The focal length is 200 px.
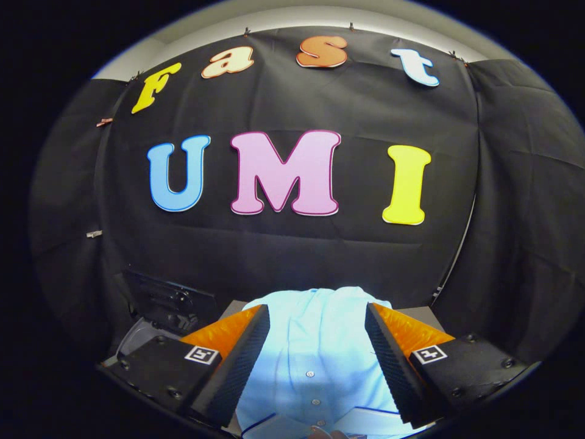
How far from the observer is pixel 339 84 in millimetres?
514

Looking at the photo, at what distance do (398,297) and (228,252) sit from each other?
0.692m

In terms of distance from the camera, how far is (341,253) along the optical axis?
642 millimetres

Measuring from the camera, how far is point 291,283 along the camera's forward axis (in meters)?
0.688

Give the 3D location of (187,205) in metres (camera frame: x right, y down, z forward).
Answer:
(-0.390, -0.061, 0.669)

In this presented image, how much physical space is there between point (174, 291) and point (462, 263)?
0.966 meters

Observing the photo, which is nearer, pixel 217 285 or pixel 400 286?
pixel 400 286

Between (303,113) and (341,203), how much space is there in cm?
36.0

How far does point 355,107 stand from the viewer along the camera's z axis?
529 mm

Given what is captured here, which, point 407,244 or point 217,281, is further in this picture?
point 217,281

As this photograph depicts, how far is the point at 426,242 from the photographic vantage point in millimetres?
596

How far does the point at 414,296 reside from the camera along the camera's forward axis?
2.143 feet

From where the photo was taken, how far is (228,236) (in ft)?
2.217

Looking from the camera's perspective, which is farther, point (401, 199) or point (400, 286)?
point (400, 286)

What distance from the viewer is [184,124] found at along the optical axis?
603mm

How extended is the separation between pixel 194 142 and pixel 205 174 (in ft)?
0.511

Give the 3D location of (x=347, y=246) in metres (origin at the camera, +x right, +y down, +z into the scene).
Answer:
(0.178, 0.100, 0.634)
